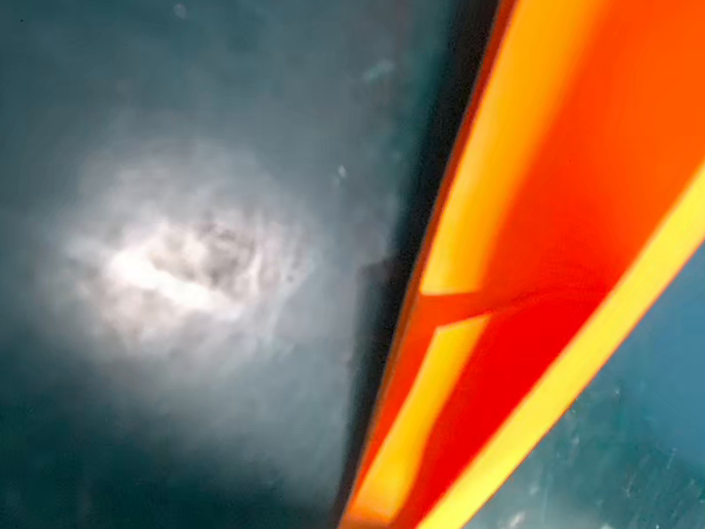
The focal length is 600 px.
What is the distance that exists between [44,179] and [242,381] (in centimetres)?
2.9

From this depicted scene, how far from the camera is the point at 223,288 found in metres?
0.060

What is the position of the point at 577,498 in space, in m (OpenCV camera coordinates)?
(0.055, 0.053, 0.147)

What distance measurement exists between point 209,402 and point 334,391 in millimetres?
17

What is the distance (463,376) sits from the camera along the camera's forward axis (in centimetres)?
8.3

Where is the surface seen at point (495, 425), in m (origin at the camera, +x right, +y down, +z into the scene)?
(0.021, 0.021, 0.086)

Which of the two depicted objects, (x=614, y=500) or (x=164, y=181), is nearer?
(x=164, y=181)

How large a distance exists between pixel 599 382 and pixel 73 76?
0.382 feet

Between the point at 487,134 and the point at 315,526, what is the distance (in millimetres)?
54

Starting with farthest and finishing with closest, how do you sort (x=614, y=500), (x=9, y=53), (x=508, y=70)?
(x=614, y=500), (x=508, y=70), (x=9, y=53)

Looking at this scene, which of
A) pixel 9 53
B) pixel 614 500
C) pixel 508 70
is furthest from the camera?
pixel 614 500

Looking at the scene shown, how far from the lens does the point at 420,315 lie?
7.4 centimetres

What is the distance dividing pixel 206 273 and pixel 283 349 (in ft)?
0.047

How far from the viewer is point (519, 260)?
0.077 meters

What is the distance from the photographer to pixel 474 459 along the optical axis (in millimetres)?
87

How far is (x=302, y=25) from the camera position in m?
0.053

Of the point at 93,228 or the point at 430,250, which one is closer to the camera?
the point at 93,228

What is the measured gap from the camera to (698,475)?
0.221 meters

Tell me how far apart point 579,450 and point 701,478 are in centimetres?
13.0

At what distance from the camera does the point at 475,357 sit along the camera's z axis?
0.082 m

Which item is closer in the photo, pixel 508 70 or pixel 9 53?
pixel 9 53

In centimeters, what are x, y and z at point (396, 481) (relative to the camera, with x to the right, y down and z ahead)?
(0.6, 2.8, 8.5)

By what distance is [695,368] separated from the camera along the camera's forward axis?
6.66 inches
